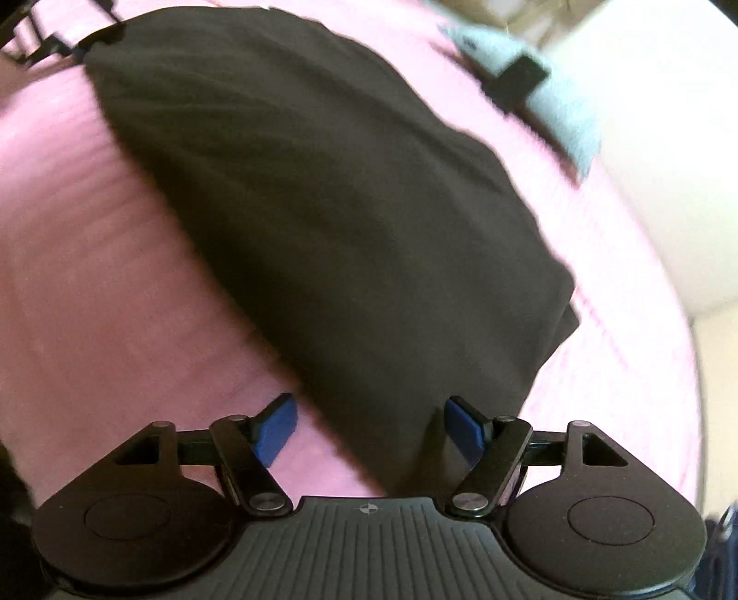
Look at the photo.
Query: The spot at pixel (255, 507) — depth?
Result: 2.2 inches
Query: The spot at pixel (464, 515) from the spot at pixel (391, 536), distance?
Result: 0.6 inches
Query: Estimate, in the real 3D scene, the distance from the spot at pixel (552, 568) to the spot at pixel (211, 522).
Result: 2.3 inches
Query: What's the distance to the spot at pixel (217, 524) from the camera position?
Result: 1.9 inches
Query: How far is the spot at pixel (552, 568) from me, looking through this camera?
Result: 1.5 inches
